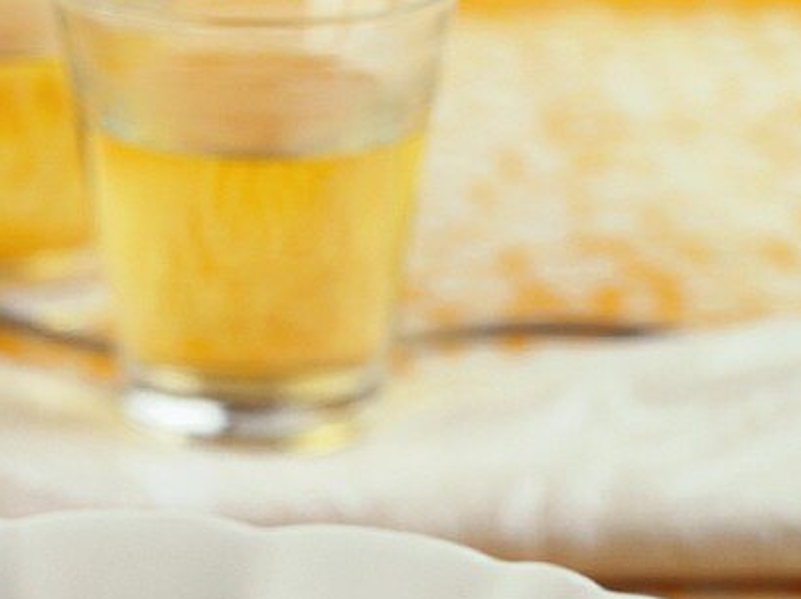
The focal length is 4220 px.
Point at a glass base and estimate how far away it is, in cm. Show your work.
Location: (257, 410)
Endpoints: (127, 412), (365, 410)
Span in pixels = √((365 - 127)² + (412 - 410)²) = 238 px
True span ≈ 4.3 cm
Distance = focal length × true span / span in pixels = 4220 × 4.3 / 238 = 76.2 cm
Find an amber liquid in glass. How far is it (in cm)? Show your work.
Location: (257, 265)
Endpoints: (105, 261), (399, 268)
Span in pixels = √((399 - 105)² + (268 - 261)²) = 294 px
True span ≈ 5.2 cm
Distance = focal length × true span / span in pixels = 4220 × 5.2 / 294 = 74.6 cm
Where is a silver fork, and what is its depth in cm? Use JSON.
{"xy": [93, 341], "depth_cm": 79.8}
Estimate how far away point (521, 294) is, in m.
0.86
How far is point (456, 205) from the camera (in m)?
0.92
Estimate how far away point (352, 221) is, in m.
0.73
